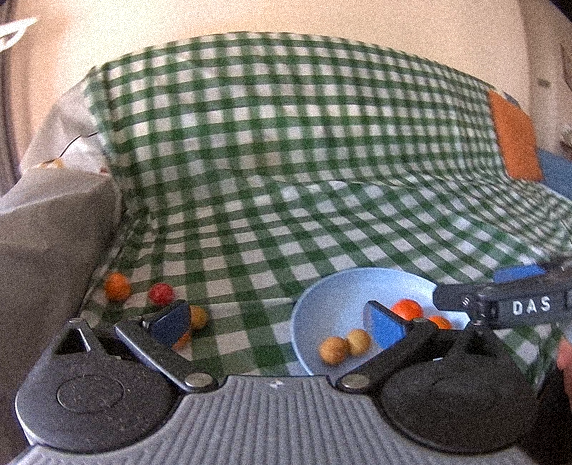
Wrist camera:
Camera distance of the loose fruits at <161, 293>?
293 mm.
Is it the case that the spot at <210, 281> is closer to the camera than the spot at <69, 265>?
Nope.
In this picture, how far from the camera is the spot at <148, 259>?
380 mm.
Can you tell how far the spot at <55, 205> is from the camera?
246 mm.
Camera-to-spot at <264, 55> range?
536 mm.
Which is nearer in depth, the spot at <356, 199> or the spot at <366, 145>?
The spot at <356, 199>.
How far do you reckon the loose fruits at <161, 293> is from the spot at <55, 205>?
183 mm.
